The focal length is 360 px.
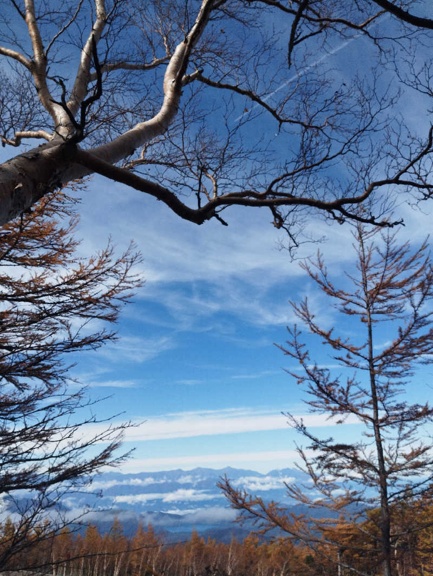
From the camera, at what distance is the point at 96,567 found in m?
30.2

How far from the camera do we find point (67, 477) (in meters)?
3.66

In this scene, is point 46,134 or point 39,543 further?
point 46,134

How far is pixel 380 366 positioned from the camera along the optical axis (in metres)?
8.95

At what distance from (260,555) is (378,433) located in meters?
43.6

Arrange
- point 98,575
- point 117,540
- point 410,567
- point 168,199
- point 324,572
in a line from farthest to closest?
1. point 117,540
2. point 98,575
3. point 410,567
4. point 324,572
5. point 168,199

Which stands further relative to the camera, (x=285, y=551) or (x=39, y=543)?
(x=285, y=551)

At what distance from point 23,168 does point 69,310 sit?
10.6 ft

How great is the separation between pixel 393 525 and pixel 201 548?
4639cm

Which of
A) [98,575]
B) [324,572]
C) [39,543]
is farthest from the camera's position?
[98,575]

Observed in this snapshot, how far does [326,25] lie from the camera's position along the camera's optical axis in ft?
14.2

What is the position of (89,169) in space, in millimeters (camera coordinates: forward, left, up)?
(2865, 1013, 946)

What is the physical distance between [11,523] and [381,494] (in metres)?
7.29

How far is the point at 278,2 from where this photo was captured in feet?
13.5

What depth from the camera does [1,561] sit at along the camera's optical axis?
3.13 meters

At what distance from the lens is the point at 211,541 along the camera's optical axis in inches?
2036

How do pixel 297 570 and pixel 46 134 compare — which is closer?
pixel 46 134

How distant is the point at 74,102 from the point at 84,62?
0.59 m

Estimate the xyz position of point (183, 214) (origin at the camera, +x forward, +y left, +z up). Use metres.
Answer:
(3.19, 0.29, 0.65)

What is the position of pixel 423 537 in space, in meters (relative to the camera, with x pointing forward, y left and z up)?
(16.08, -9.27, -11.15)

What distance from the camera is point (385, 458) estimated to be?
824cm

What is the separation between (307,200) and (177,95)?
80.0 inches

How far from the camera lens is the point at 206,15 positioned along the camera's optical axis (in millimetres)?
3684
